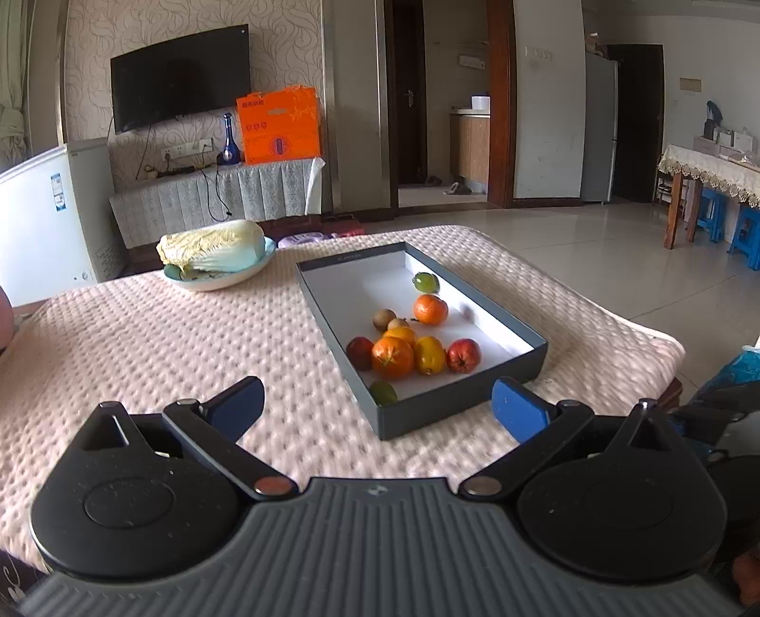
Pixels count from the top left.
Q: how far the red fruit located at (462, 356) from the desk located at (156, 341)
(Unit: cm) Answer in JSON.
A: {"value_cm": 37.5}
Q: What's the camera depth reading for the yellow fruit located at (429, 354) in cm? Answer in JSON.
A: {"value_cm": 31.8}
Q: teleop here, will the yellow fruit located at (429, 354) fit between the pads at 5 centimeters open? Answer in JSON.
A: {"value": true}
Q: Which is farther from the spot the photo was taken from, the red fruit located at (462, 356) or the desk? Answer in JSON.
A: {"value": "desk"}
